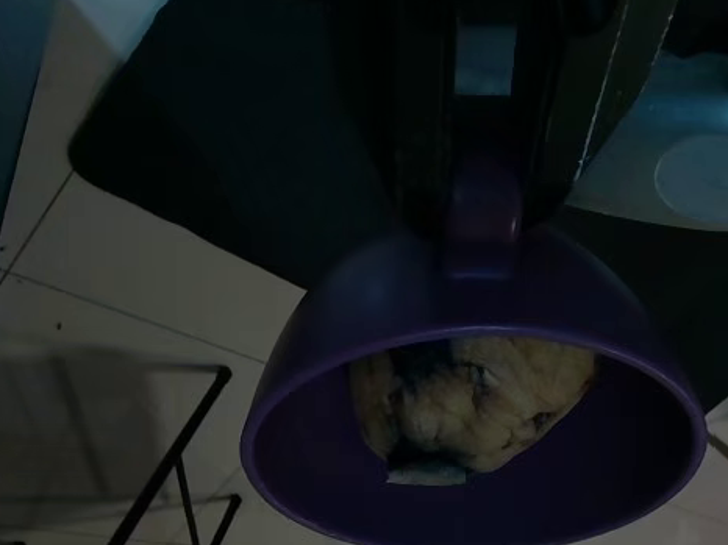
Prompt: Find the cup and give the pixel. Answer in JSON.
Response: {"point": [477, 417]}

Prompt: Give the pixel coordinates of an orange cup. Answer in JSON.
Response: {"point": null}

